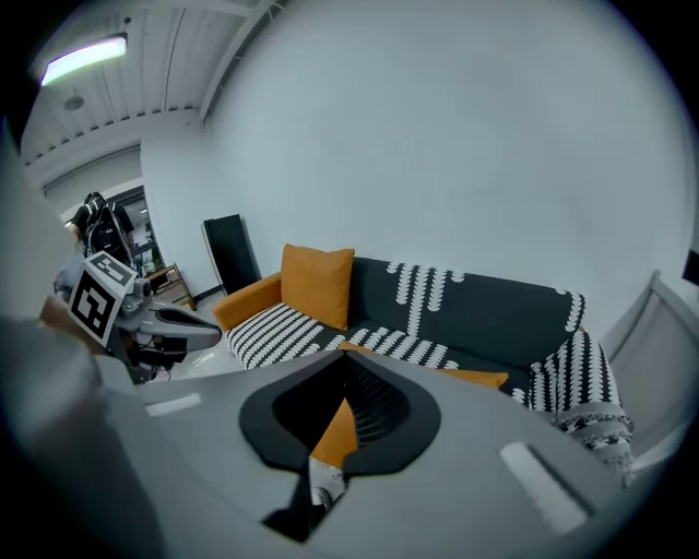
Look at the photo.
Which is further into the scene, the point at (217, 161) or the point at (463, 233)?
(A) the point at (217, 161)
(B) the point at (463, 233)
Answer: A
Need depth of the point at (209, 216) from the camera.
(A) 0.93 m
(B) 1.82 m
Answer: B
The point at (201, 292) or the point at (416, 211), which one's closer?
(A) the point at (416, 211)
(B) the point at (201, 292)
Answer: A
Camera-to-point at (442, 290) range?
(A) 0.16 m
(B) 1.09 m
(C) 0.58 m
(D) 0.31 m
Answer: C
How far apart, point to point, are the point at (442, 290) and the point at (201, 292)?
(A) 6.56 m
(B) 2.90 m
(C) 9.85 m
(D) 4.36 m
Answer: B
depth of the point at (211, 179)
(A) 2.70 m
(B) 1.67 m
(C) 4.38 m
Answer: B
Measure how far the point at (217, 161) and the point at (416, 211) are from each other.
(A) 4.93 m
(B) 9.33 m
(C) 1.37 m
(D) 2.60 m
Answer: D
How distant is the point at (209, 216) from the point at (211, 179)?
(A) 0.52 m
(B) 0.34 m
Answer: A
